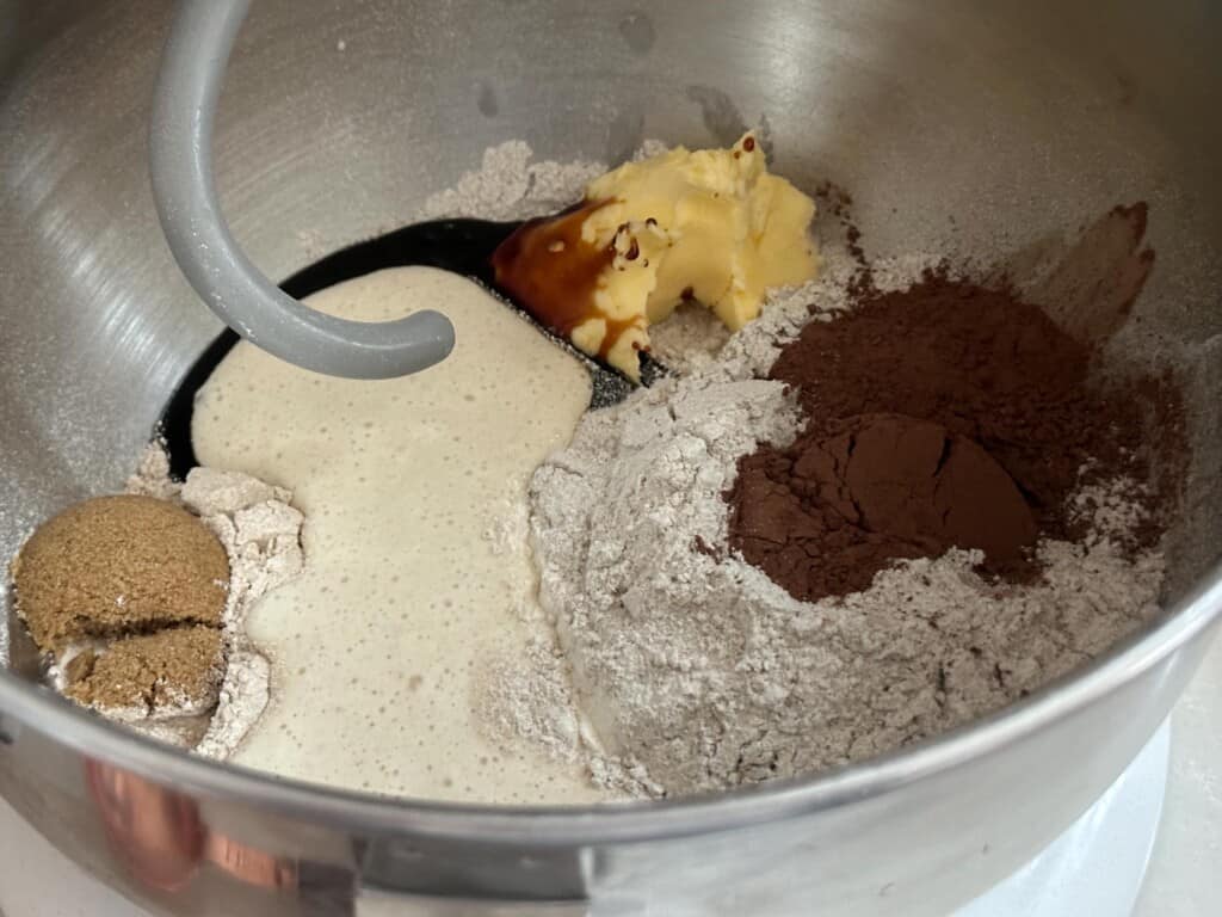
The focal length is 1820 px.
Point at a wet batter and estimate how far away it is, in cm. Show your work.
Location: (401, 543)
Edge pixels: (394, 793), (405, 268)
Size in pixels = sqrt((405 - 394)^2 + (793 - 268)^2) = 525 px
Physical size ≈ 8.7 cm
Depth = focal length * physical size / size in pixels = 1820 * 8.7 / 525 = 30.2 cm
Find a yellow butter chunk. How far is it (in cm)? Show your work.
Location: (661, 248)
Edge pixels: (507, 293), (813, 202)
Size in pixels = sqrt((813 - 507)^2 + (293 - 202)^2) = 319 px
Physical size ≈ 5.6 cm
Depth = focal length * physical size / size in pixels = 1820 * 5.6 / 319 = 31.9 cm
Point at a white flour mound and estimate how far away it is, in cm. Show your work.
Location: (747, 639)
Edge pixels: (542, 574), (1148, 619)
Size in pixels = sqrt((1148 - 542)^2 + (619 - 574)^2) = 608 px
Physical size ≈ 9.1 cm
Depth = focal length * physical size / size in pixels = 1820 * 9.1 / 608 = 27.2 cm
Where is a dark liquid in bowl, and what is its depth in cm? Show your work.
Location: (366, 259)
Edge pixels: (161, 413), (649, 362)
Size in pixels = sqrt((649 - 161)^2 + (413 - 362)^2) = 491 px
Physical size ≈ 9.1 cm
Depth = focal length * physical size / size in pixels = 1820 * 9.1 / 491 = 33.7 cm
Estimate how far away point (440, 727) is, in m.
0.282
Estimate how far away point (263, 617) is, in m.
0.292
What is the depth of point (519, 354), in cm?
32.5
